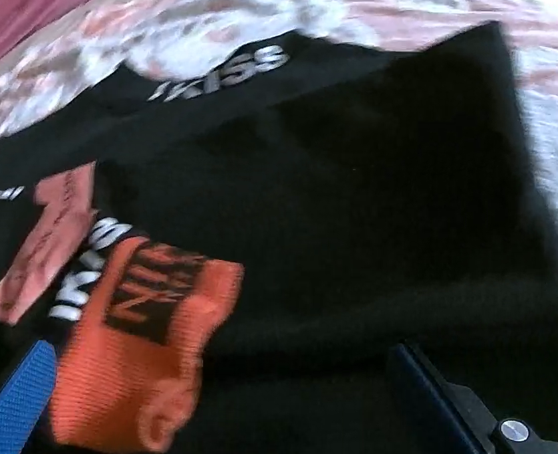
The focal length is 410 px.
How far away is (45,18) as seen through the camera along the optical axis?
2.064 ft

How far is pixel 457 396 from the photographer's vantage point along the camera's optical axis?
8.4 centimetres

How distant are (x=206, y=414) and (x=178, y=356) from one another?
0.076ft

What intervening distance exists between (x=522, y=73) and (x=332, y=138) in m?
0.148

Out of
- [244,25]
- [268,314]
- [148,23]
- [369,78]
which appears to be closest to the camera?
[268,314]

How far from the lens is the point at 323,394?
0.127 m

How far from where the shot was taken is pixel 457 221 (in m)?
0.152

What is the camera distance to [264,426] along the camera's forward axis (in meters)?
0.124

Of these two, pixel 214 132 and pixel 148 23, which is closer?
pixel 214 132

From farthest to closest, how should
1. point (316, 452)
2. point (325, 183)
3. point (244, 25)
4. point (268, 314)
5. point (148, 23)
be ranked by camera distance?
point (148, 23)
point (244, 25)
point (325, 183)
point (268, 314)
point (316, 452)

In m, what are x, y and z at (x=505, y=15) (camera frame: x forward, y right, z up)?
(0.270, 0.195, 0.172)

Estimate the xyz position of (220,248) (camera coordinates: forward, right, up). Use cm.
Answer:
(17.3, -2.5, -0.9)

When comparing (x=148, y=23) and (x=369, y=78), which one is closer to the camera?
(x=369, y=78)

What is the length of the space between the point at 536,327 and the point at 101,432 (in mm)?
154

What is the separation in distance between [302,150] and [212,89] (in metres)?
0.091

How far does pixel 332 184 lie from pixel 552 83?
17.1 cm

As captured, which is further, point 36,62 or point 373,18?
point 36,62

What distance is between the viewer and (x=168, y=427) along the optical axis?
124mm

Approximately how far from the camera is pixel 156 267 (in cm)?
16.0

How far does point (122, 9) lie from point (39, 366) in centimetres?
50.8

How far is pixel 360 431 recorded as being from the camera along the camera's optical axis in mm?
117

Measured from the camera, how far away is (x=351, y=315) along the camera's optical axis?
141mm

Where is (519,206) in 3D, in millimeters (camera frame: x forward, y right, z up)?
(141, 95, 8)
